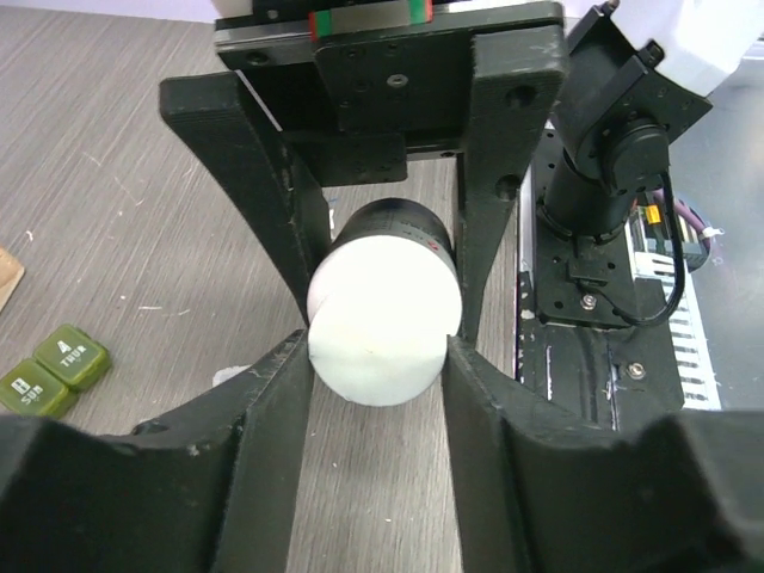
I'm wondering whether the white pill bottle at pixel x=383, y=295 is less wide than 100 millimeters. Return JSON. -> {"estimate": true}
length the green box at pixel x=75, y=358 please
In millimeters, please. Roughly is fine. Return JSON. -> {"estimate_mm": 42}
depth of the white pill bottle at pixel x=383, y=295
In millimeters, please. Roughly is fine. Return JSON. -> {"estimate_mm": 126}
